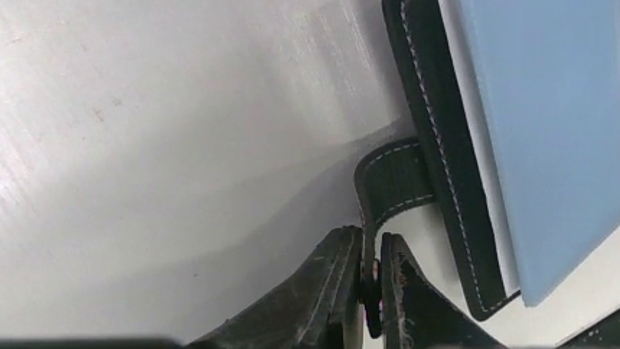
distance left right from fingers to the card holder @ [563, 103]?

5.1 cm to the right

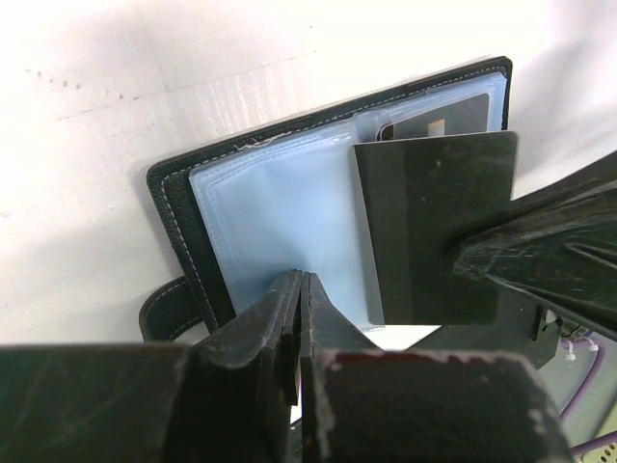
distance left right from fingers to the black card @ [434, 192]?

4.8 cm to the right

